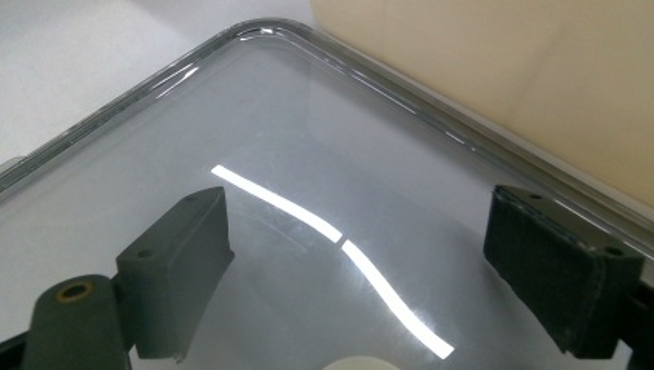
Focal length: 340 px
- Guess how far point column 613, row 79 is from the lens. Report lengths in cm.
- The camera is 8.7 cm from point column 613, row 79.
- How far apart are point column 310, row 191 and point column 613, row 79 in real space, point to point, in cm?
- Estimated: 9.2 cm.
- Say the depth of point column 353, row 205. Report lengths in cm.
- 11.6 cm or so.
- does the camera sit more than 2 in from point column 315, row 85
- Yes.
